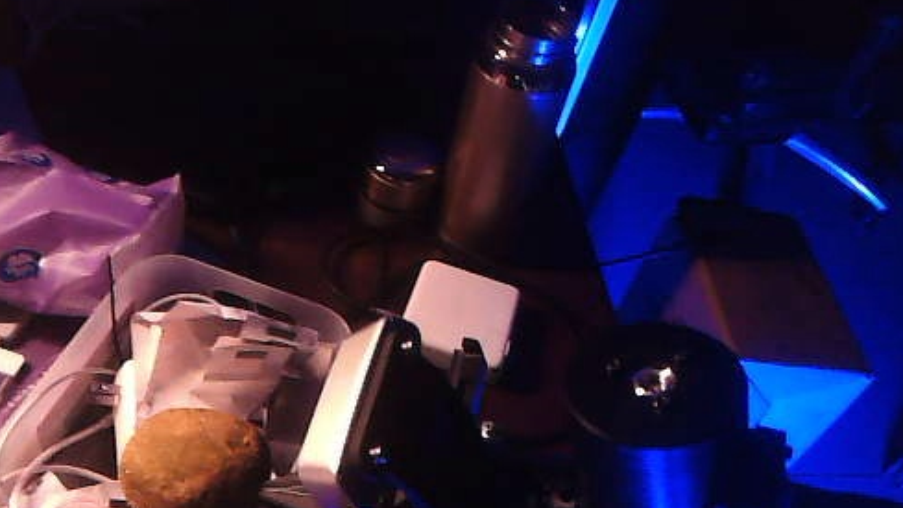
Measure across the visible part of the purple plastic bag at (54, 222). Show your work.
Real size ≈ 10.1 cm
Endpoints: (31, 312), (70, 161)
Size in the image = √((70 - 31)² + (312 - 161)²) = 156 px
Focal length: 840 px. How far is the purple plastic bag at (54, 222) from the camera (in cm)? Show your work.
Depth = focal length × real size / size in the image = 840 × 10.1 / 156 = 54.4 cm
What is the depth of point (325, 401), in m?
0.305
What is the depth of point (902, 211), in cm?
202.3
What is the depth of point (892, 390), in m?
1.633
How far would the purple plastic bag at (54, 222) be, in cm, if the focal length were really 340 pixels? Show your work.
Depth = focal length × real size / size in the image = 340 × 10.1 / 156 = 22.0 cm
